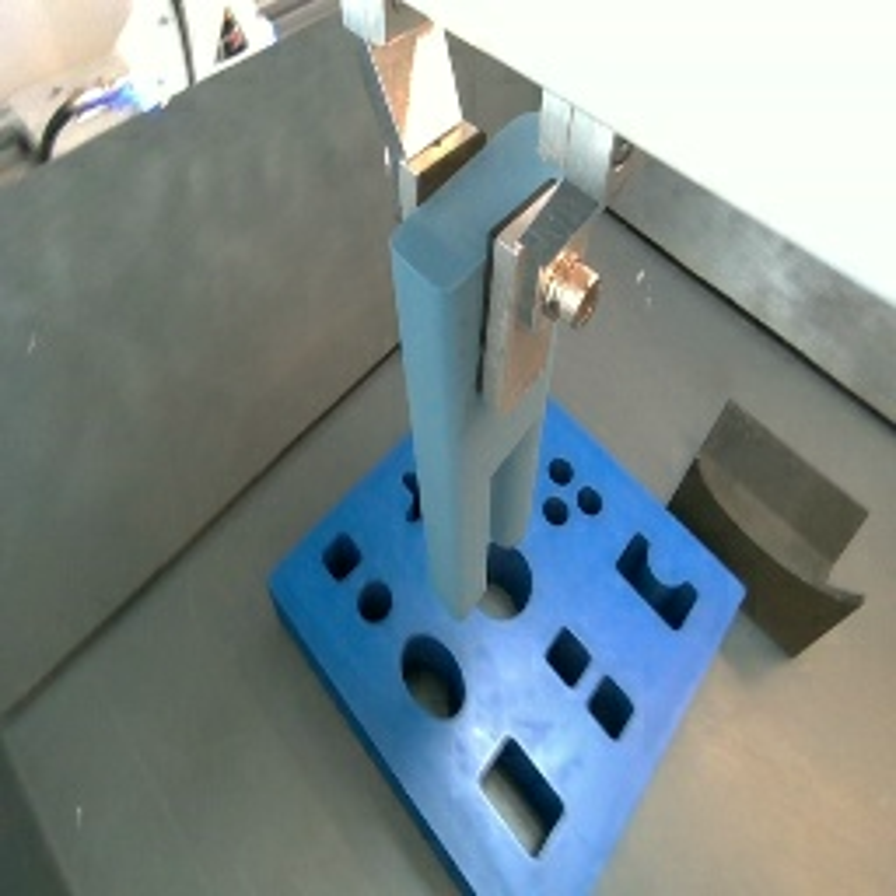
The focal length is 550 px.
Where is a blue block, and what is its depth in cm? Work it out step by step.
Position in the image: (530, 687)
Endpoints: (386, 775), (656, 505)
Size in pixels = sqrt((656 - 386)^2 + (775 - 505)^2) = 382 px
Real size ≈ 23.0 cm
Depth = focal length * real size / size in pixels = 550 * 23.0 / 382 = 33.1 cm
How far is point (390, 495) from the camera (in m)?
0.385
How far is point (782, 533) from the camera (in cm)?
43.7
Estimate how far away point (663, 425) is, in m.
0.487
